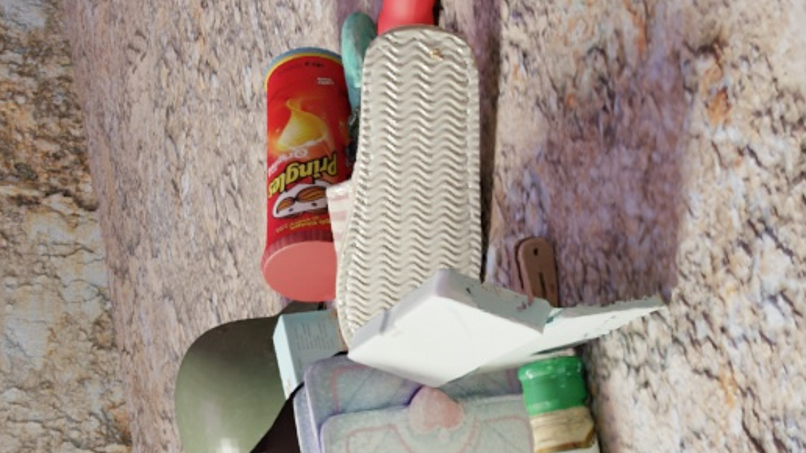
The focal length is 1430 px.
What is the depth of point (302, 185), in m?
1.17
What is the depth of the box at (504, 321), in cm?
84.8
